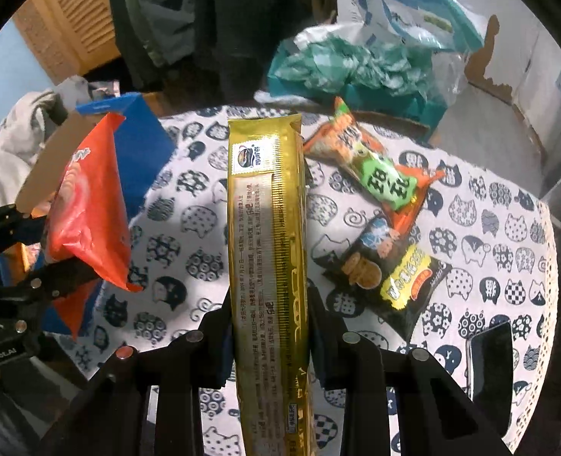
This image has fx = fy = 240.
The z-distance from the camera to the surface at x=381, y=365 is 6.0 centimeters.
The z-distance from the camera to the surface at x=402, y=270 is 18.9 centimeters.
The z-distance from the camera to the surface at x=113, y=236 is 8.4 centimeters.
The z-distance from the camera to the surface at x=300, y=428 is 7.6 centimeters.
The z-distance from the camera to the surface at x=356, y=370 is 6.0 centimeters.
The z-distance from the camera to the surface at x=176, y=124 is 32.2 centimeters.
